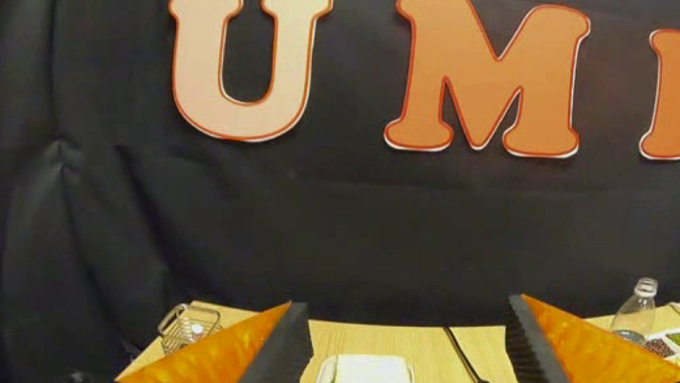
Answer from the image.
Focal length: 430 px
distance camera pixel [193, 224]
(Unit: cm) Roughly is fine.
Pixel [193, 224] sits about 78 centimeters away.
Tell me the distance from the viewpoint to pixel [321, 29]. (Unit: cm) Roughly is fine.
That's 65 centimeters.
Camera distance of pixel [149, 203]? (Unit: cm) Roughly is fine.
The depth is 79 centimeters.
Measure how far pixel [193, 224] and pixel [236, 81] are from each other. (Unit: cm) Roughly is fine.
Around 32 centimeters.
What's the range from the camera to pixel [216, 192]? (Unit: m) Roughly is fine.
The depth is 0.76 meters.
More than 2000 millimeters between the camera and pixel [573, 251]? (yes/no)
no
